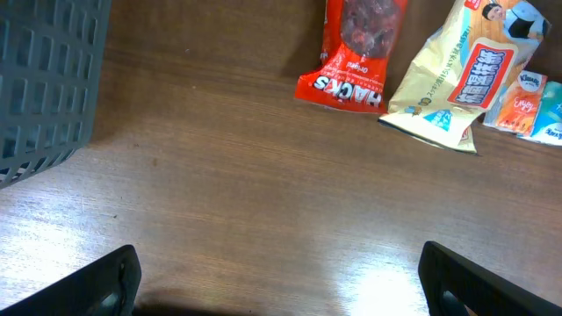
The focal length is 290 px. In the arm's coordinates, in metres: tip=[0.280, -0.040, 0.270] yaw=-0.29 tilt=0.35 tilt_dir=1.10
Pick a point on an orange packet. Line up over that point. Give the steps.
Orange packet: at (523, 93)
Spot straight below the gripper: (267, 160)
Offset right in the image ≈ 0.322 m
Offset up in the image ≈ 0.089 m
Image right, in the arm's axes = (cos(yaw), sin(yaw)) = (cos(-0.29), sin(-0.29)) = (0.958, -0.286)
Image up, in the arm's axes = (-sin(yaw), cos(yaw)) = (0.286, 0.958)
Move = offset right × image right + offset up × image up = 0.322 × (0.958, -0.286) + 0.089 × (0.286, 0.958) = (0.334, -0.007) m
Target = tip + move = (0.280, -0.040) + (0.334, -0.007) = (0.614, -0.047) m
Length of the move = √(0.334² + (-0.007)²) = 0.334 m
Lined up already (within 0.02 m)? 0.334 ≥ 0.02, so no
